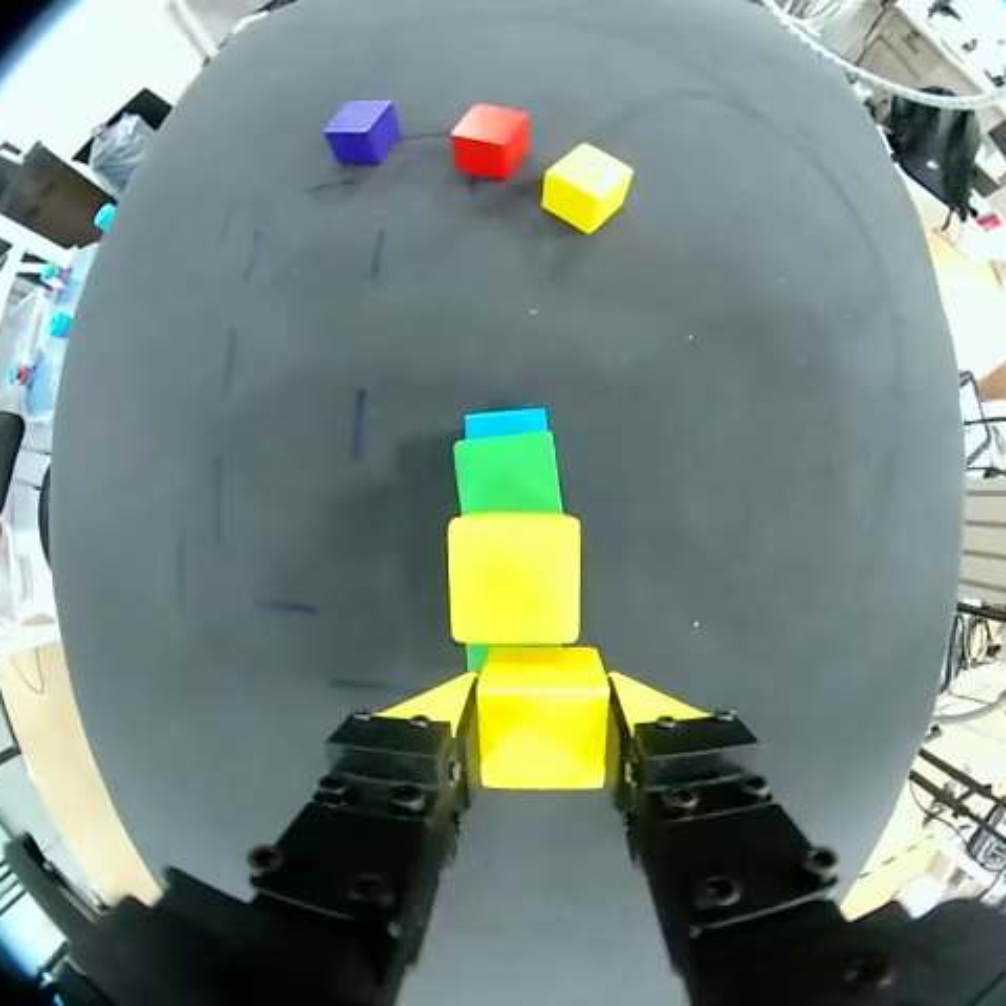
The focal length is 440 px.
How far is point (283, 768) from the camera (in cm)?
18.9
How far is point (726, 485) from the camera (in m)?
0.194
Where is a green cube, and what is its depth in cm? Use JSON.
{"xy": [506, 472], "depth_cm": 13.0}
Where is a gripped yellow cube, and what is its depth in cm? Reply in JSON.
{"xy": [543, 696], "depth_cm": 9.3}
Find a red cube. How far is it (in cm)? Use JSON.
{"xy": [491, 137], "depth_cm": 15.5}
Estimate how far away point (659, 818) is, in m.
0.056
